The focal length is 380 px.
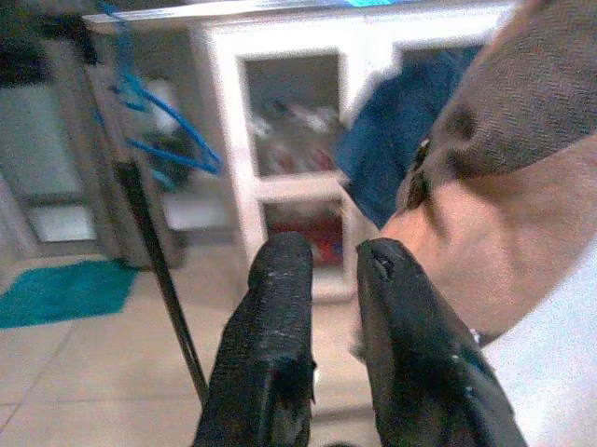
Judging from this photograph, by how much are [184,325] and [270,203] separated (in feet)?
1.628

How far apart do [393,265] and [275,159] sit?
967mm

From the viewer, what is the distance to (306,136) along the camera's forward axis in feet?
3.294

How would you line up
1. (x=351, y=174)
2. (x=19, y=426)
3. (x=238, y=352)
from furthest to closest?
(x=19, y=426) > (x=351, y=174) > (x=238, y=352)

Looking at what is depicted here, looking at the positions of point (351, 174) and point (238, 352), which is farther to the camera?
point (351, 174)

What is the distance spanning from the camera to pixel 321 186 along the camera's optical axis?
1.006 m

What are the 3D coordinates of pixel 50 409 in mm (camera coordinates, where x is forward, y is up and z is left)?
(958, -476, 649)

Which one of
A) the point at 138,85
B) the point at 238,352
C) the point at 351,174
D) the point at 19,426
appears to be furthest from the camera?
the point at 19,426

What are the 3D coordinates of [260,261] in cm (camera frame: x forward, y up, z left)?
(8.0, -0.8, 0.9)

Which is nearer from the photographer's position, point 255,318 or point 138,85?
point 255,318

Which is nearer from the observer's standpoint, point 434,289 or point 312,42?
point 434,289

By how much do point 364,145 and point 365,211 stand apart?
13.5cm

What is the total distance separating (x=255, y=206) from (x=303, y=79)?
13.76 inches

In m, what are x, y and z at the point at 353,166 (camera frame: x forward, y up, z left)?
(0.646, 0.100, -0.086)

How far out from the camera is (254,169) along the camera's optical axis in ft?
3.216

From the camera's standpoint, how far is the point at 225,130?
0.927 meters

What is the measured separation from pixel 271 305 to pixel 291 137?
991mm

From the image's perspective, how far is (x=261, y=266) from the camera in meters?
0.077

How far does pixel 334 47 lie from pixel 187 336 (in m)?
0.691

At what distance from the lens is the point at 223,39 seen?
842mm

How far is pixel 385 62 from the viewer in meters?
0.872

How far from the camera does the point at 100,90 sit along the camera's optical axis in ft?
1.488

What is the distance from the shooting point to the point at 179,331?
2.110 feet
